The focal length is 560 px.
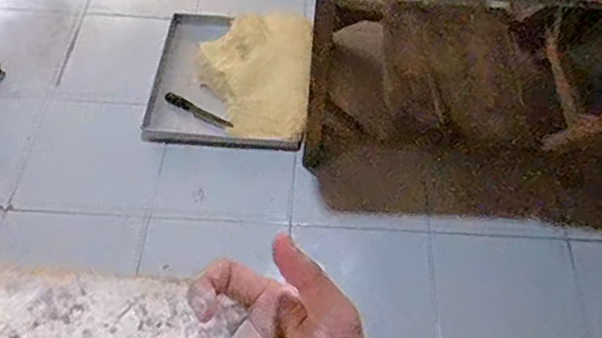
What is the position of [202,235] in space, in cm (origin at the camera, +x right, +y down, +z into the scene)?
(-29.1, 19.4, 167.0)

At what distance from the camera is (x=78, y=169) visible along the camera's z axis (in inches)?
69.46

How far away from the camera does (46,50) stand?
2059 mm

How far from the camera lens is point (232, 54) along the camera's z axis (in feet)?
6.349

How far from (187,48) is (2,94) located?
0.635m

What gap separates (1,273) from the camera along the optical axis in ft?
1.673

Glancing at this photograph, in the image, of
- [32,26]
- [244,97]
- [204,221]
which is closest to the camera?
[204,221]

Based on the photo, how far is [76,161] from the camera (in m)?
1.783

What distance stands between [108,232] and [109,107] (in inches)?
18.45

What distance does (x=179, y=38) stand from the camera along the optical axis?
197.6cm

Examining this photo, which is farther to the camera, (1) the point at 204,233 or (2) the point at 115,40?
(2) the point at 115,40

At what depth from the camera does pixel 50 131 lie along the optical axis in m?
1.847

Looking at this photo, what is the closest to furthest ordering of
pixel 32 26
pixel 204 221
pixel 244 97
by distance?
pixel 204 221 → pixel 244 97 → pixel 32 26

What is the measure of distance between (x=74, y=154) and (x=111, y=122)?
0.154 meters

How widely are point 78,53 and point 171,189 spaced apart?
710 mm

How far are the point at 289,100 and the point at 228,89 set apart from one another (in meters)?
0.224

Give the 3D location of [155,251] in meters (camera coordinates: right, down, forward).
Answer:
(-0.427, 0.239, 1.660)

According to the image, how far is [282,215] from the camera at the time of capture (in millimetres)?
1665

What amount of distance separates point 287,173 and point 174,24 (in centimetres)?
72.2

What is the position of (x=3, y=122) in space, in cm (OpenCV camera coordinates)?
(-96.5, -15.1, 184.2)

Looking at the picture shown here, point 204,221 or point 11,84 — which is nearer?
point 204,221

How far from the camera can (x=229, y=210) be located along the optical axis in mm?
1686
